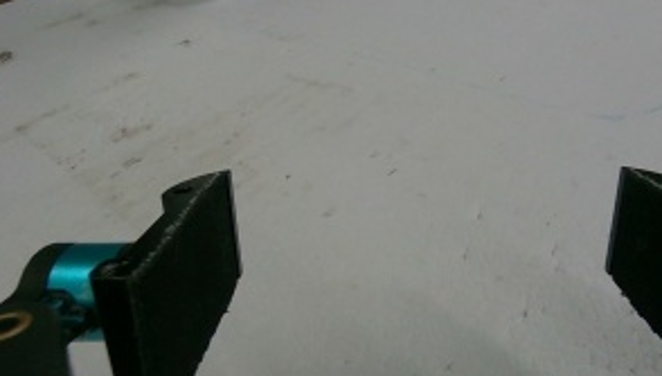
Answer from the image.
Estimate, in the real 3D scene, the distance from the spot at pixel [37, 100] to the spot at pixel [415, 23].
Around 24 centimetres, point to point.
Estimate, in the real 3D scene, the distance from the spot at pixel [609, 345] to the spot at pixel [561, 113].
Around 11 centimetres, point to point.
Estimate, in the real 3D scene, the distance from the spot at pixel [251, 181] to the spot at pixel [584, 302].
Around 14 centimetres, point to point.
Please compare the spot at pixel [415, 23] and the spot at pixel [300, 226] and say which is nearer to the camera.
Should be the spot at pixel [300, 226].
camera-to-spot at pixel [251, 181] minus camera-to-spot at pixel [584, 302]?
The spot at pixel [251, 181] is 7 centimetres farther back.
